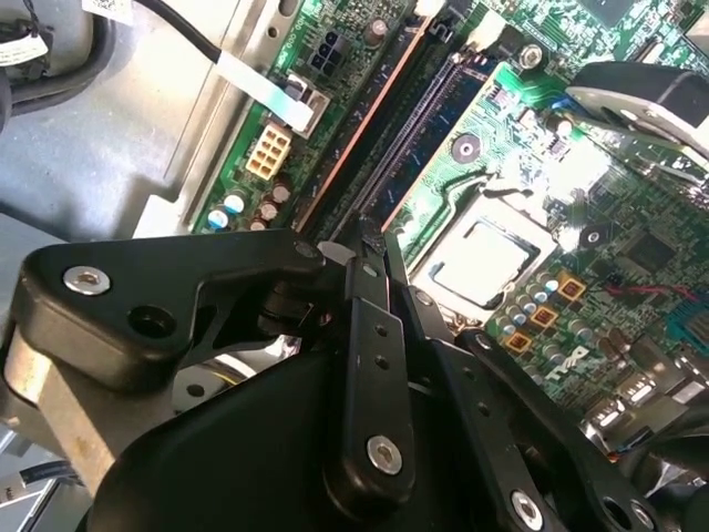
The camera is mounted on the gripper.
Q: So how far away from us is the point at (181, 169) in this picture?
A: I'd say 19.2 cm.
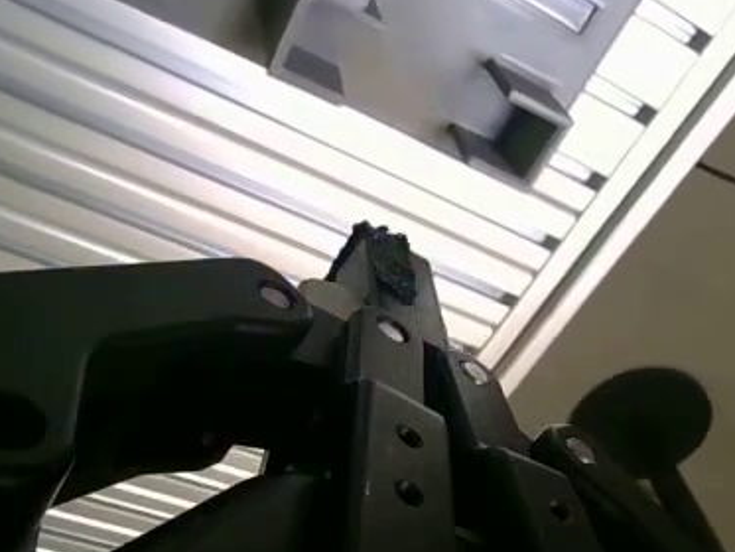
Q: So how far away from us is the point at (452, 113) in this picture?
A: I'd say 36.3 cm.
